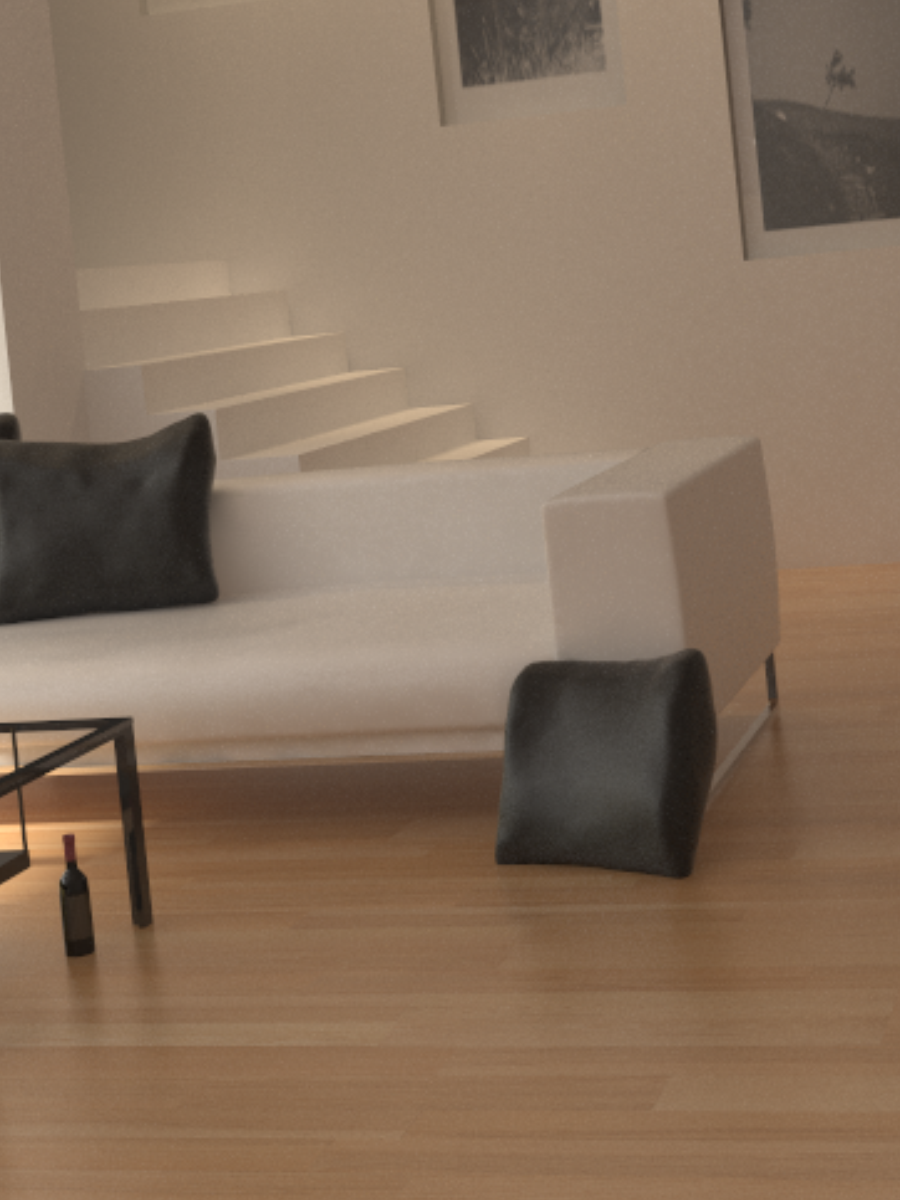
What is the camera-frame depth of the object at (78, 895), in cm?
435.4
